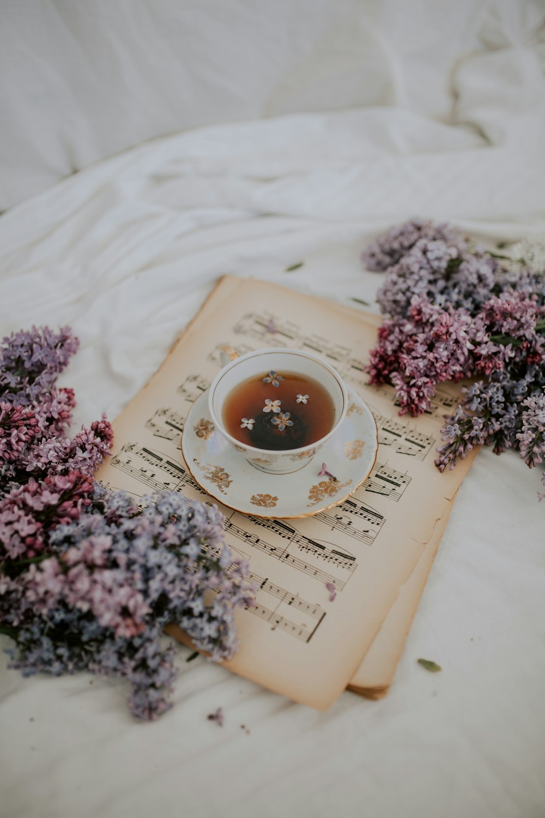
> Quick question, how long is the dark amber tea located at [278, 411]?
0.078 meters
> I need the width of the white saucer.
0.127 meters
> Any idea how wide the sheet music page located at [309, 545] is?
0.228 meters
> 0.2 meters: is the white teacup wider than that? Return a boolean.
false
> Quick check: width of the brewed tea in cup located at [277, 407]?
0.096 meters
